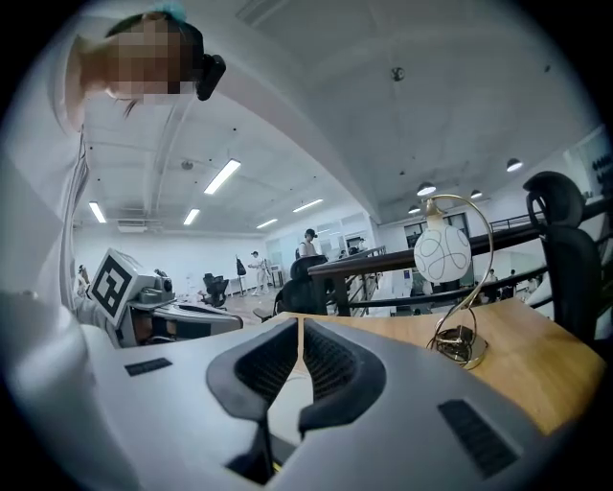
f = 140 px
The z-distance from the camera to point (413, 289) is 17.3 feet.
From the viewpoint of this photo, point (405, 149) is 9.1 feet away.
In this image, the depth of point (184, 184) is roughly 9.8 feet.
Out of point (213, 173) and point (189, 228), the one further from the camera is point (189, 228).
